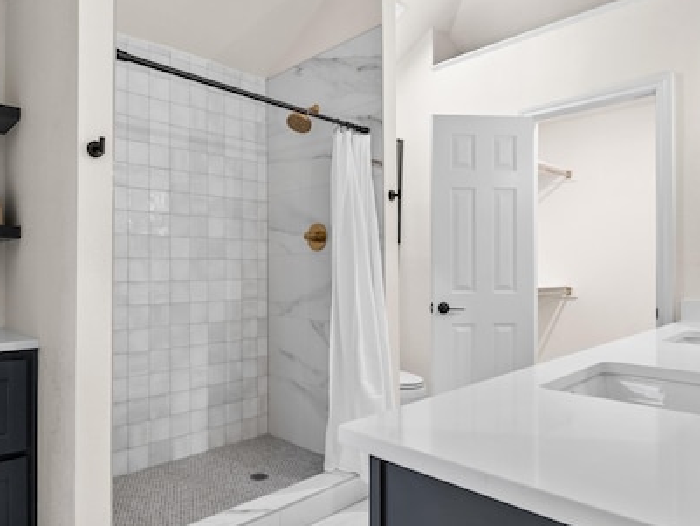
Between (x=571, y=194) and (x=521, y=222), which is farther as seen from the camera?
(x=571, y=194)

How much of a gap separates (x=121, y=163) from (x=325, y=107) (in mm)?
1121

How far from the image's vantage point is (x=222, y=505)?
85.6 inches

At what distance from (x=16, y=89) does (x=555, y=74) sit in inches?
114

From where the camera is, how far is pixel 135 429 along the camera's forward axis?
2.56 m

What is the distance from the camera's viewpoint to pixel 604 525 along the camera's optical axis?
2.18 feet

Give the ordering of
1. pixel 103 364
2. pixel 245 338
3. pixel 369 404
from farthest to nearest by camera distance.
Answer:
pixel 245 338
pixel 369 404
pixel 103 364

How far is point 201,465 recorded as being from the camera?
8.69 feet

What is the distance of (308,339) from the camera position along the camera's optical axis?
291cm

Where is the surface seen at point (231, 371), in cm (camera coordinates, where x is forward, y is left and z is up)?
(298, 71, -64)

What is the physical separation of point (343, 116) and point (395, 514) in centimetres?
219

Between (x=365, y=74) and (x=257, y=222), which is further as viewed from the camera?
(x=257, y=222)

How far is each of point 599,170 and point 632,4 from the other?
184 cm

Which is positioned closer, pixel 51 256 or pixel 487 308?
pixel 51 256

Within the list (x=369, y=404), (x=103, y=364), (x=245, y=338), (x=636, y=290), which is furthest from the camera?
(x=636, y=290)

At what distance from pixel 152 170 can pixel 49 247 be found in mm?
1115

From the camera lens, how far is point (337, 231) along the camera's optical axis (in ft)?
8.32

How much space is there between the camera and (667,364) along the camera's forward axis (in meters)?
1.61

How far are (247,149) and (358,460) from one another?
72.5 inches

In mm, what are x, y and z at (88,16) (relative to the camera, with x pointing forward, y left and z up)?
(1482, 795, 746)

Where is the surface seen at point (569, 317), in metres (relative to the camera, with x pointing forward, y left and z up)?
(4.75, -1.82, -0.47)

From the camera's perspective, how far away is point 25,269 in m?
1.85

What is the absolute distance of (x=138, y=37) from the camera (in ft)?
8.56
